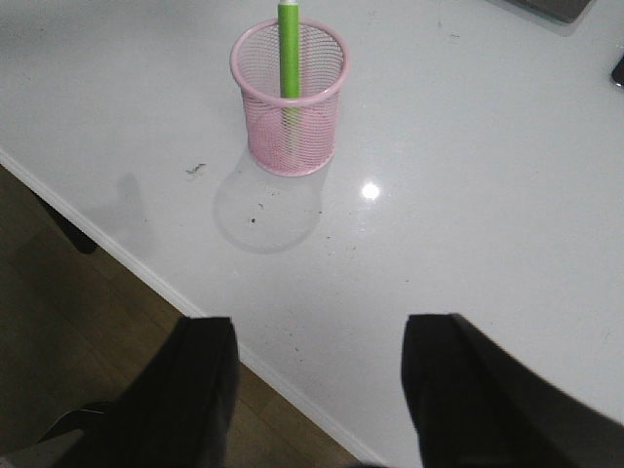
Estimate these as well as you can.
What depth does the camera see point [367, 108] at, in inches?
18.4 in
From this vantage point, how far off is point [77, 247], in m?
1.225 m
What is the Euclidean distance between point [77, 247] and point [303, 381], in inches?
41.6 in
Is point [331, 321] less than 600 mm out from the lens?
Yes
